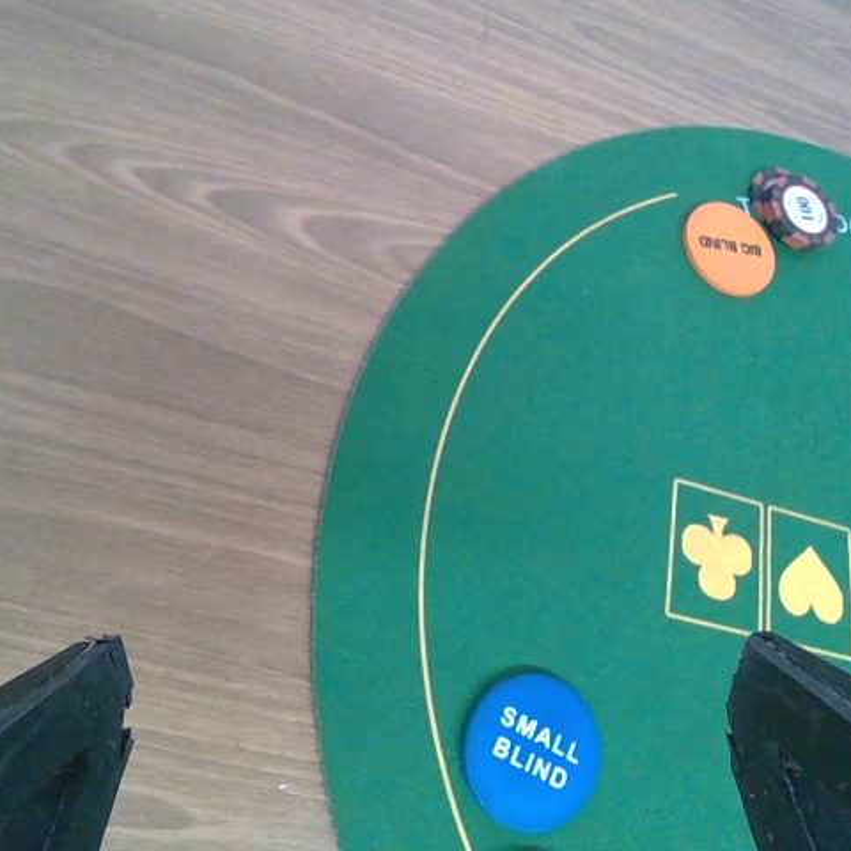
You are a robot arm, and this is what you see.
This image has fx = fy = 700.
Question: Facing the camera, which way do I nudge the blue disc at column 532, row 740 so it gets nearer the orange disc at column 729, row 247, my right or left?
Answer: Left.

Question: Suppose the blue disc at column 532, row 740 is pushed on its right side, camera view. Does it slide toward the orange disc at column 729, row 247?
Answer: No.

